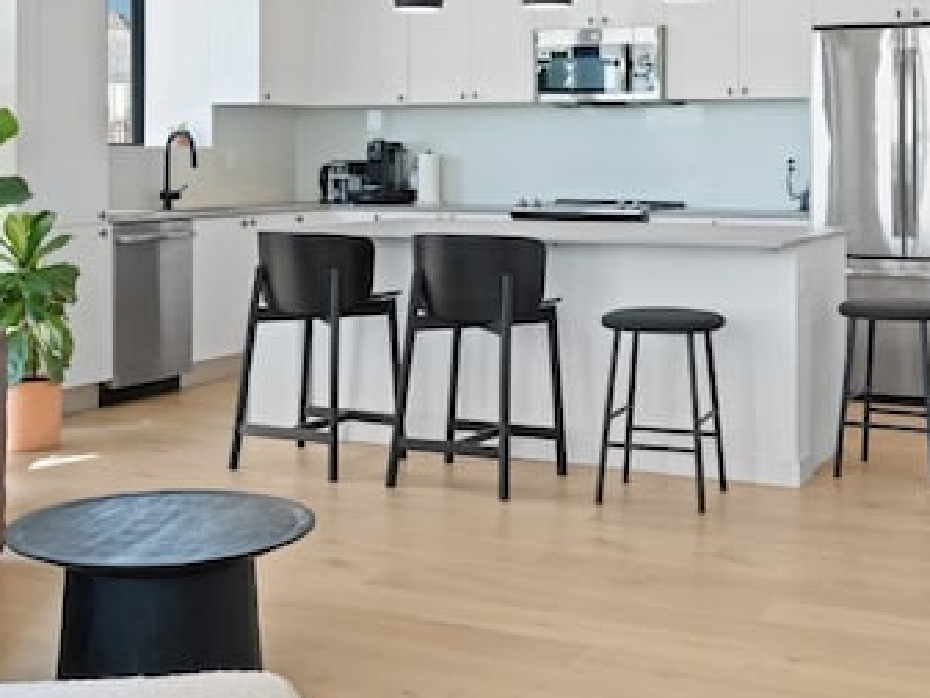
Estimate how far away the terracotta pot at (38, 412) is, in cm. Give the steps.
Edges: (34, 379), (33, 453)
Physical span ≈ 30.5 cm
Span in the image = √((34 - 33)² + (453 - 379)²) = 74 px
Focal length ≈ 1420 px
Depth = focal length · physical span / span in the image = 1420 · 30.5 / 74 = 585.3 cm
